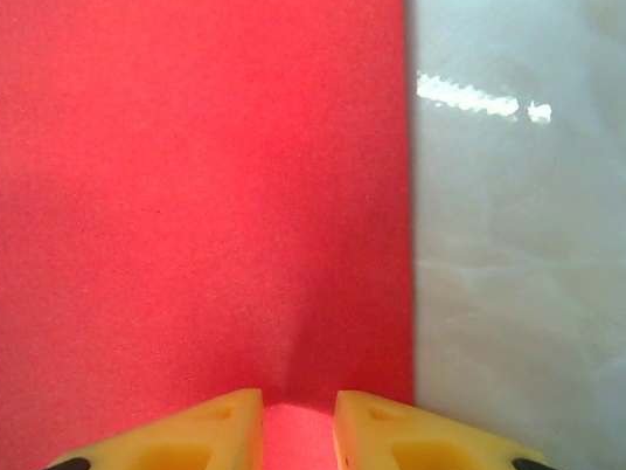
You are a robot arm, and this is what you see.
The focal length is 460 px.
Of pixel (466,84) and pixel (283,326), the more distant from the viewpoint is pixel (283,326).
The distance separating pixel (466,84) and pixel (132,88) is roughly 0.064 m.
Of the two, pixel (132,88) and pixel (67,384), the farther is pixel (67,384).
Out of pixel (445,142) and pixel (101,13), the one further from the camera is pixel (101,13).
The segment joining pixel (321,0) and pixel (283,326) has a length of 0.057 m.
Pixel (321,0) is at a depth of 0.069 m.
